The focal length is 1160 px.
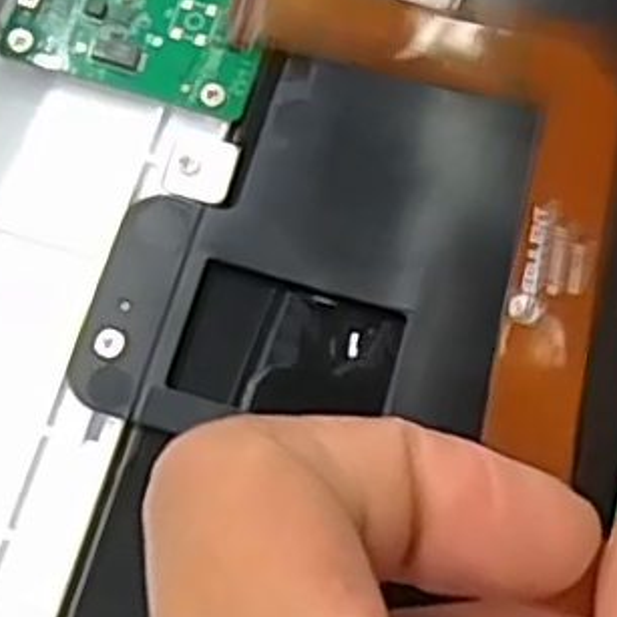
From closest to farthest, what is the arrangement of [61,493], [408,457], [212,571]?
[212,571] → [408,457] → [61,493]

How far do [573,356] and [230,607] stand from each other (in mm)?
78

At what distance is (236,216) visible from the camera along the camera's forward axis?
0.549 ft

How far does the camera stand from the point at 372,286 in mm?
165

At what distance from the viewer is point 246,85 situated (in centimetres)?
17.6

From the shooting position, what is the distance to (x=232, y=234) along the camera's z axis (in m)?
0.166

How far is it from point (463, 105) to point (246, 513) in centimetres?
8.8

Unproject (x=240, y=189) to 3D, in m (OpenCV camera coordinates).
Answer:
(-0.010, -0.018, 0.171)

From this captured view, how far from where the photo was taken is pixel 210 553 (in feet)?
0.343

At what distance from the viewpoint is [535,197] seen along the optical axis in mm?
170

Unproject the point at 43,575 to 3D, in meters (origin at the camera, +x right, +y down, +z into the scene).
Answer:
(-0.035, 0.035, 0.155)

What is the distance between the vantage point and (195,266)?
16.6 centimetres

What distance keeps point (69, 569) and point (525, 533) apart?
63 mm

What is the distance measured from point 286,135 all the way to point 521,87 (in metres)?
0.037

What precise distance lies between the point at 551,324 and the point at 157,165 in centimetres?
6.2

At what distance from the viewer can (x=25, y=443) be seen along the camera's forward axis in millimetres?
161

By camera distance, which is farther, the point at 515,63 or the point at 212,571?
the point at 515,63

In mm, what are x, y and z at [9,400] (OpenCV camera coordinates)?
(-42, 13, 163)

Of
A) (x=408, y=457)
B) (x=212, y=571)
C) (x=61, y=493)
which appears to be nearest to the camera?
(x=212, y=571)

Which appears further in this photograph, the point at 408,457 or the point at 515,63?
the point at 515,63

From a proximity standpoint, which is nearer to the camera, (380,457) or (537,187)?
(380,457)

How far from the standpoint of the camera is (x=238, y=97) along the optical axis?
17.5 cm
